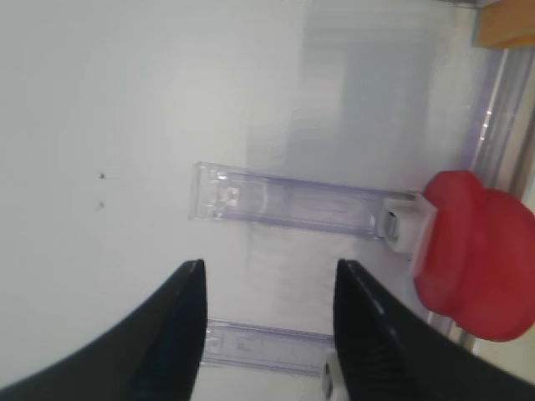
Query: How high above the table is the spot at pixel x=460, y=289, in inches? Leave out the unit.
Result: 3.2
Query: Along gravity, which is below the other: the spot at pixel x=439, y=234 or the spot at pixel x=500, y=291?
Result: spot at pixel x=439, y=234
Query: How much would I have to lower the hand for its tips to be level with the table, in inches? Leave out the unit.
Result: 6.1
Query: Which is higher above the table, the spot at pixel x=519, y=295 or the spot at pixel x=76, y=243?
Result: spot at pixel x=519, y=295
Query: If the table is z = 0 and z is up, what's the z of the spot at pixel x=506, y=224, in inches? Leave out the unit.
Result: 3.3
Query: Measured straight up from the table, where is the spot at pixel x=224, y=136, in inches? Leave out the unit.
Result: 0.0
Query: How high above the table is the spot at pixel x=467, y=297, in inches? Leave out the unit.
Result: 3.3
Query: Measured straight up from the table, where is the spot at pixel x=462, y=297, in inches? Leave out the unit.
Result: 3.2
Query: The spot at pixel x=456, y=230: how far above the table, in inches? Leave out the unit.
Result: 2.7
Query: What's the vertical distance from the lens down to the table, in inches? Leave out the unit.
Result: 10.4
